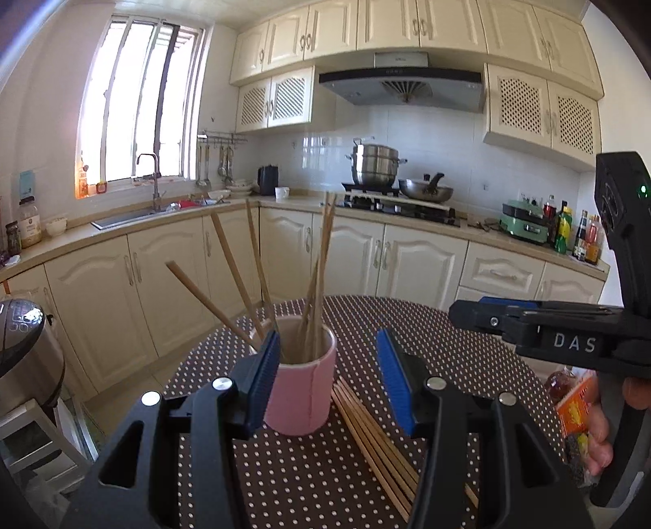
Q: Find the depth of the surface at (484, 366). Give it in cm.
A: Maybe 35.8 cm.
Q: How far from the camera would you say the surface at (257, 76) is in cm?
A: It's 145.6 cm away.
Q: Please tell me the depth of the surface at (344, 347) as seen from the camera. Give it in cm.
A: 42.4 cm from the camera.
Q: Compute the depth of the surface at (124, 259) in camera coordinates. Give it in cm.
A: 80.5 cm, roughly.
